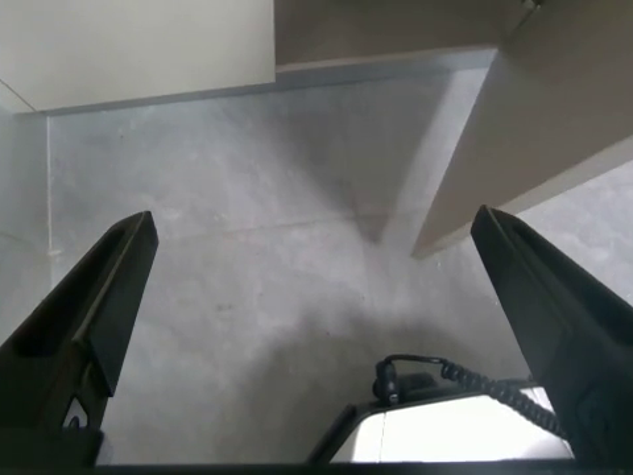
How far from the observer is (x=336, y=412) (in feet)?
2.332

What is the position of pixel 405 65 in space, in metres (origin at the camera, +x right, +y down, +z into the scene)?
(0.160, -0.314, 0.793)

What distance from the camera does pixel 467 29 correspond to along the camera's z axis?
690 mm

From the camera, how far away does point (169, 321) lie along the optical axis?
0.716m

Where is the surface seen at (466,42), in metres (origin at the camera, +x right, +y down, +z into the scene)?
(0.233, -0.306, 0.687)

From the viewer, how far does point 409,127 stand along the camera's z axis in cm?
82.4

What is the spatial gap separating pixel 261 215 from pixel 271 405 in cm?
32.8

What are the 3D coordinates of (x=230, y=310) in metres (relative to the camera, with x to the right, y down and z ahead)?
(-0.151, 0.127, 0.730)

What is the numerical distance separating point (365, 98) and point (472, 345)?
49.0 centimetres

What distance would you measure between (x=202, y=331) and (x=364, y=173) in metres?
0.408

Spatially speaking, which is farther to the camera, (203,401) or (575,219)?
(575,219)

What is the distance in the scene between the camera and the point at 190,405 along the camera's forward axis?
0.691 meters

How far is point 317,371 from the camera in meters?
0.718

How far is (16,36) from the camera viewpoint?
0.493m

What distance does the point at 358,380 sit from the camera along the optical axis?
72.4 cm

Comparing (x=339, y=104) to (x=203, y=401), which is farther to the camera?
(x=339, y=104)

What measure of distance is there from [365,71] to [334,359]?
0.523 m

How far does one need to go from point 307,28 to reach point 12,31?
409 mm

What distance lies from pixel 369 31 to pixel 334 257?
14.82 inches

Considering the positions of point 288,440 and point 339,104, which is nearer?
point 288,440

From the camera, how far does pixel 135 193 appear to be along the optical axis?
74.6 cm
